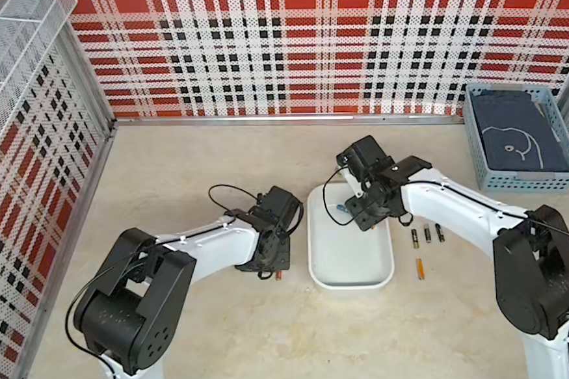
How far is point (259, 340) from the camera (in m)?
0.876
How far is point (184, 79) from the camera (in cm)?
120.2
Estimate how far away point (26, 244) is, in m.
0.942
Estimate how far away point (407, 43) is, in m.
1.123
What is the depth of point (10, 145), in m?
0.894
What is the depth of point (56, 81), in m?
1.066
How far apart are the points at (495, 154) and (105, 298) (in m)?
0.846
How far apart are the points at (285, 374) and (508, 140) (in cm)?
69.3
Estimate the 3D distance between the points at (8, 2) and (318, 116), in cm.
72.5
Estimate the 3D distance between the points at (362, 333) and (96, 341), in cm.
51.3
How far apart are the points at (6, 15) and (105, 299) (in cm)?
58.9
